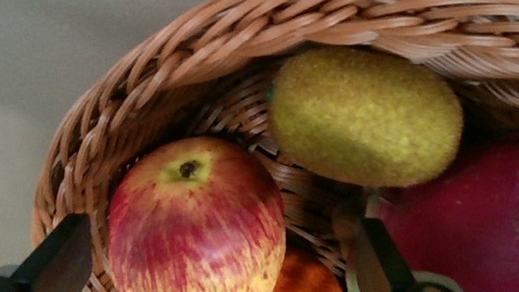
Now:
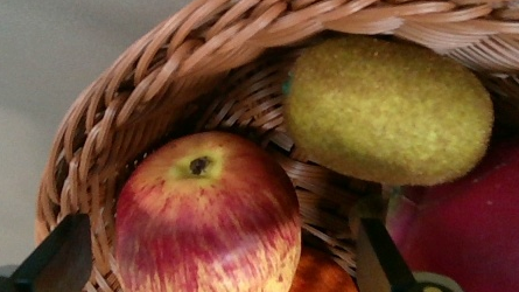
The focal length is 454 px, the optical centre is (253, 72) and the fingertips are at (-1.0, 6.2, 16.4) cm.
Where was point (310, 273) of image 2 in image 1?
[296, 272]
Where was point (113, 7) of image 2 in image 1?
[107, 18]
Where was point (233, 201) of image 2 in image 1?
[220, 202]
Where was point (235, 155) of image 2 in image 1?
[221, 159]
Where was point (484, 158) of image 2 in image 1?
[455, 160]
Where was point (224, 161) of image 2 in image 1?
[212, 165]
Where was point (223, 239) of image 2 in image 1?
[210, 238]
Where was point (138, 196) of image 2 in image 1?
[130, 199]
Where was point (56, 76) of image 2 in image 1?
[51, 83]
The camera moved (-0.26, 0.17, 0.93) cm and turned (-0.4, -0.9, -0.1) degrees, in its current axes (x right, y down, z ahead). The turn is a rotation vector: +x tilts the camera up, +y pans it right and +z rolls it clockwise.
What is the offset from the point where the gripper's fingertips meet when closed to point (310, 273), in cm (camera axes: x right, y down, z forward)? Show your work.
Match in image 1: (296, 272)
Lens distortion: small
Without the rotation = (296, 272) rotated by (0.4, 0.9, 0.1) degrees = (303, 269)
Disparity in x = 303 - 310 = -7 px, too small to triangulate
Depth: about 18.6 cm
Right of the camera = (x - centre x) * depth / focal length = (310 - 253) * 18.6 / 454 = 2.3 cm
Down from the camera = (y - centre y) * depth / focal length = (273 - 72) * 18.6 / 454 = 8.2 cm
Offset = (right, down, depth) - fingertips = (2.3, 8.2, 18.6) - (-1.0, 6.2, 16.4) = (3.3, 2.0, 2.2) cm
Between the fingers? no
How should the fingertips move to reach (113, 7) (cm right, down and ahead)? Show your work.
Match in image 1: (107, 18)
Lens distortion: small
Without the rotation = (107, 18) rotated by (0.4, 0.9, 0.1) degrees = (115, 15)
Disparity in y = 15 - 7 = 8 px, too small to triangulate
Depth: about 19.0 cm
Right of the camera = (x - centre x) * depth / focal length = (113 - 253) * 19.0 / 454 = -5.9 cm
Down from the camera = (y - centre y) * depth / focal length = (7 - 72) * 19.0 / 454 = -2.7 cm
Offset = (right, down, depth) - fingertips = (-5.9, -2.7, 19.0) - (-1.0, 6.2, 16.4) = (-4.9, -8.9, 2.6) cm
Between the fingers? no
